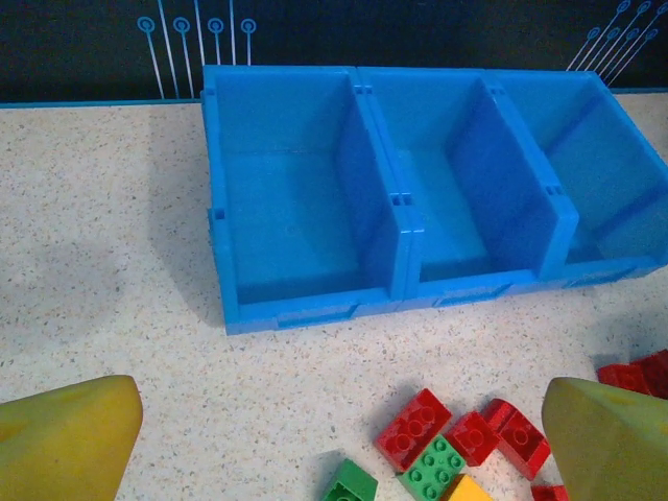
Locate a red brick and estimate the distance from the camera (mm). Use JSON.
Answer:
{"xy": [415, 428], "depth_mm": 339}

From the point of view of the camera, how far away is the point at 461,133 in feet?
1.630

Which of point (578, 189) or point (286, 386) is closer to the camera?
point (286, 386)

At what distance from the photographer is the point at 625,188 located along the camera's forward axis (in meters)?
0.459

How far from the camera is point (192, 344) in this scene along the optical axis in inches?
14.21

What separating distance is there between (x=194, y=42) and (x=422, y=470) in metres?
0.500

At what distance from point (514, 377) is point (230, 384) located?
270mm

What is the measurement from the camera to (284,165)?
0.477m

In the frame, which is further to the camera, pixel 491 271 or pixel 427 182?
pixel 427 182

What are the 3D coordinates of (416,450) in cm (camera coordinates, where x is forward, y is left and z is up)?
(32.8, -6.8, -16.3)

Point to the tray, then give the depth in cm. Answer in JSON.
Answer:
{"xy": [402, 224], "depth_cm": 32.6}

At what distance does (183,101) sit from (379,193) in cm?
30.9

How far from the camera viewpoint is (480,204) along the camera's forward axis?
1.547ft

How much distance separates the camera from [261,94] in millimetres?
405

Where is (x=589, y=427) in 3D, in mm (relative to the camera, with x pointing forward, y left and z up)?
(77, -49, -34)

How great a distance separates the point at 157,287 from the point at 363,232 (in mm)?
208

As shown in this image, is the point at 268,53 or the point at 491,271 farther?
the point at 268,53

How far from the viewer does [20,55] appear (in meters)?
0.440

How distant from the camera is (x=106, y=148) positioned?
0.452m
